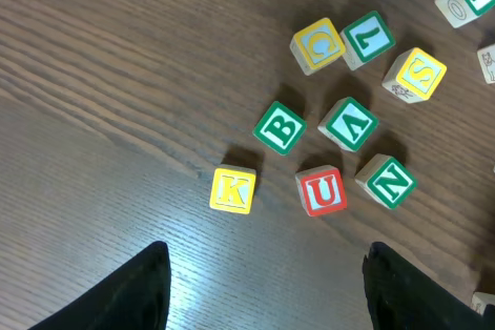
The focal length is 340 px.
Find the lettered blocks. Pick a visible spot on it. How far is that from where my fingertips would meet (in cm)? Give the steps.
Where the fingertips would meet: pixel (262, 262), depth ≈ 9.5 cm
Lettered blocks: pixel (325, 192), depth ≈ 25.2 cm
Forward = object depth - fingertip depth = 25.2 - 9.5 = 15.7 cm
Right of the fingertips ≈ 4.5 cm
Down from the fingertips ≈ 0.4 cm
Straight-line distance = √(forward² + right² + down²) = √(15.7² + 4.5² + 0.4²) = 16.3 cm
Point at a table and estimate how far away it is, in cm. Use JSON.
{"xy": [54, 109], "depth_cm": 27.3}
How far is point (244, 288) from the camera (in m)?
0.282
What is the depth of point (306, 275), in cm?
28.4
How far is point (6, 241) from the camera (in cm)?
27.5
